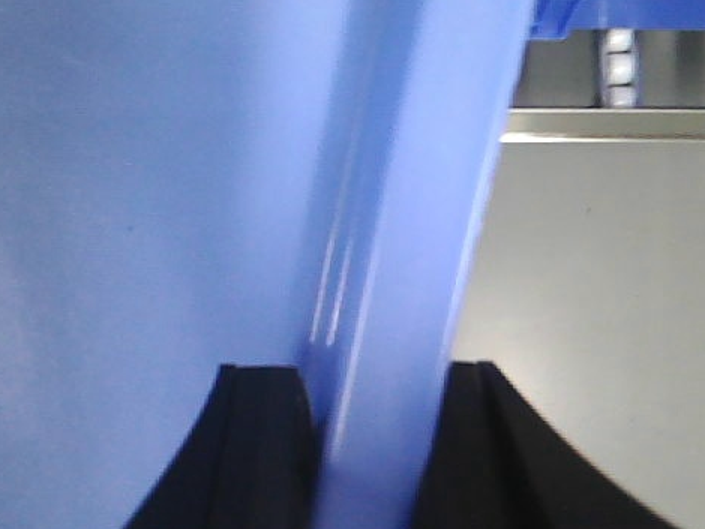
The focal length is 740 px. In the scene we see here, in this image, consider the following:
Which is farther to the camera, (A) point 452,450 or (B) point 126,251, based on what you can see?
(B) point 126,251

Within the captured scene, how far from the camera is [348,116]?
0.154 m

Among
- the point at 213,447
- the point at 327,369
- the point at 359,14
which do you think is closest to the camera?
the point at 213,447

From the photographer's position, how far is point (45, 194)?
6.44 inches

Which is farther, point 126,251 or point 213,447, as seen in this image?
point 126,251

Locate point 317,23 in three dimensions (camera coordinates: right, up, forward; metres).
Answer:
(-0.007, 0.051, 0.154)

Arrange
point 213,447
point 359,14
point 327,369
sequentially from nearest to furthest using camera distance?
1. point 213,447
2. point 327,369
3. point 359,14

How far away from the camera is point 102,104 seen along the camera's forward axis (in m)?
0.161

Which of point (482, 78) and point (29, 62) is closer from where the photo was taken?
point (482, 78)

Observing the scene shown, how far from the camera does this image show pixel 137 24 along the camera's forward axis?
16.0 cm

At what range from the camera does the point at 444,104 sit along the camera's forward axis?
0.337 feet

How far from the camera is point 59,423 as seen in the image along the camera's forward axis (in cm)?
16.6

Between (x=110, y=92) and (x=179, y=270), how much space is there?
42mm

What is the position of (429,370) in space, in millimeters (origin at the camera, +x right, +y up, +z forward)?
(10, -14, 99)

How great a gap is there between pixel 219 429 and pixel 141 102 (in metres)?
0.092

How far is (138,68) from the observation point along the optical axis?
160 mm

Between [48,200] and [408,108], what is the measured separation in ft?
0.315

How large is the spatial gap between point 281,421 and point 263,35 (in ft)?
0.310

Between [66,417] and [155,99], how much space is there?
0.073 metres

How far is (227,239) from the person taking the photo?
163 mm

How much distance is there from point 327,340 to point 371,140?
0.127 feet

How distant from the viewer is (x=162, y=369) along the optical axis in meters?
0.166

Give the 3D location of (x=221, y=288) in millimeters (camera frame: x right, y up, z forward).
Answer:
(-29, -5, 162)
